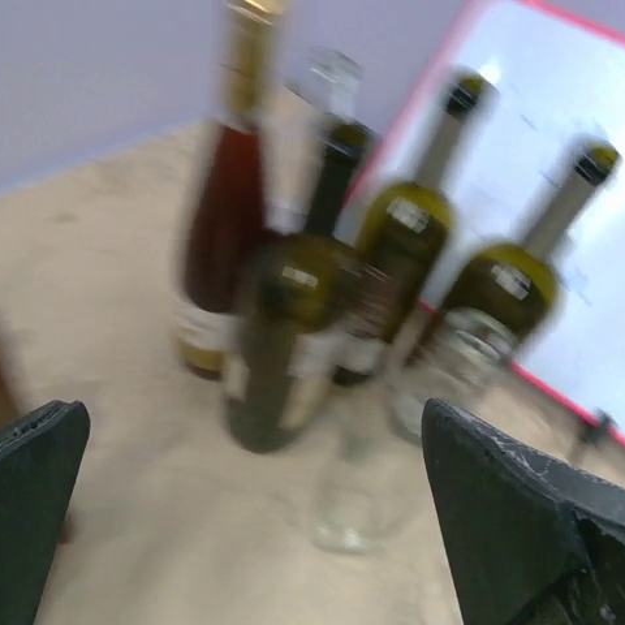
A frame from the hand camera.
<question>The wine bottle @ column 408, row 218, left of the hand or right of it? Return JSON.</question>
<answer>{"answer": "right"}</answer>
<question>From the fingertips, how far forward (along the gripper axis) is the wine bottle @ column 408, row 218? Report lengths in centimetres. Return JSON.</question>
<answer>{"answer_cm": 22.4}</answer>
